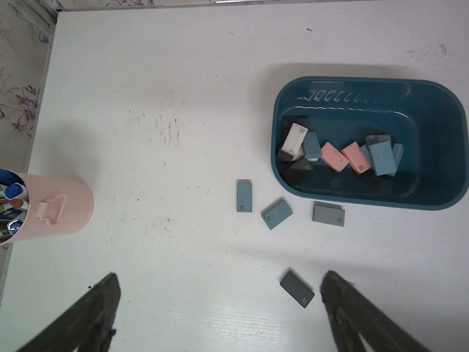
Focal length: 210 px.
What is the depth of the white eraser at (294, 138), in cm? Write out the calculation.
True span ≈ 4.6 cm
Opposite edges: (288, 153), (301, 125)
Span in pixels = √((301 - 288)² + (153 - 125)²) = 31 px
Depth = focal length · true span / span in pixels = 210 · 4.6 / 31 = 31.2 cm
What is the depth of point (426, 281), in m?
0.30
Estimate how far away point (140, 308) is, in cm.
33.6
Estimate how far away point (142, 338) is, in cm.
32.8
